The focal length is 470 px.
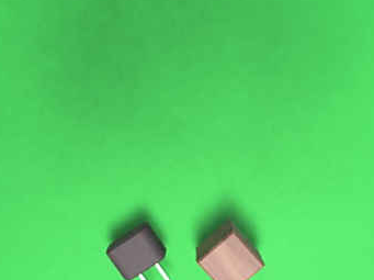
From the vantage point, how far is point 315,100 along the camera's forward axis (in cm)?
30.2

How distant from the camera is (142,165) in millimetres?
306

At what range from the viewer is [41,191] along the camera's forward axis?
30.8 centimetres

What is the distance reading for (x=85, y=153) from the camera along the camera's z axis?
30.6 centimetres

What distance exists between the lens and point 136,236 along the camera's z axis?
0.29m

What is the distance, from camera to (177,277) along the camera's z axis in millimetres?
312

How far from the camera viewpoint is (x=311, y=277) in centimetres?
31.1

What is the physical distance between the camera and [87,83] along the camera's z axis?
0.30 m
